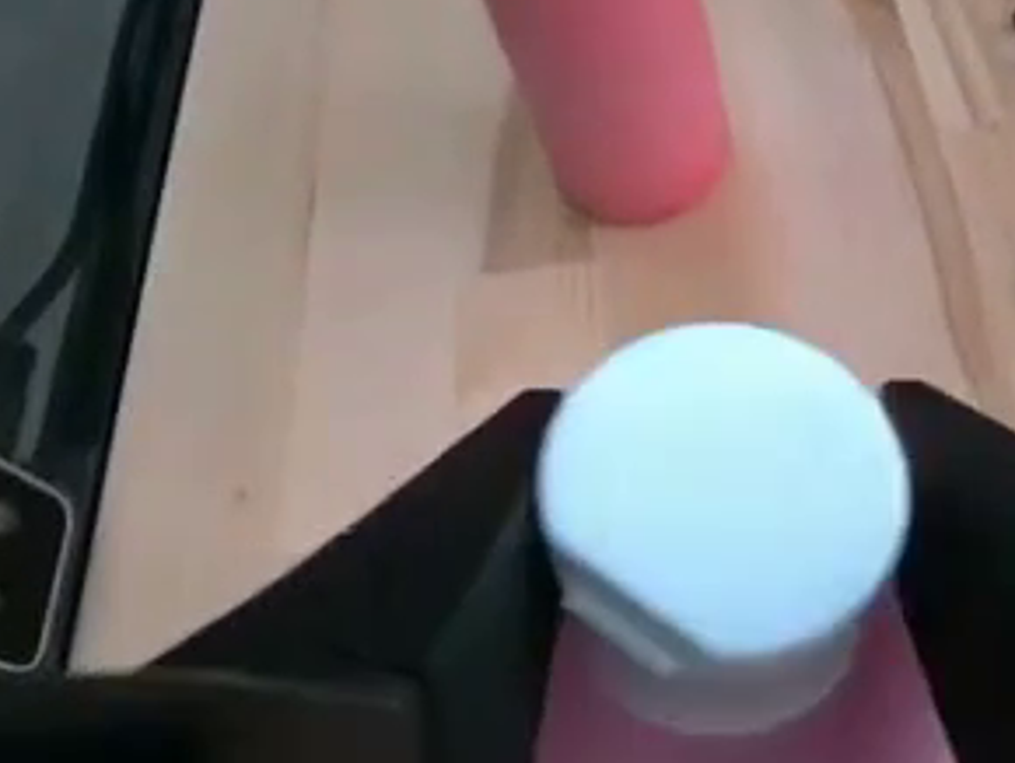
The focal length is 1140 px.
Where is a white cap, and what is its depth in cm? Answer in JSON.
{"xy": [722, 460], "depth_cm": 8.4}
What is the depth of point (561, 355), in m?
0.287
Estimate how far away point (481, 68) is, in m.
0.353
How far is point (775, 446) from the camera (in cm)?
8.5
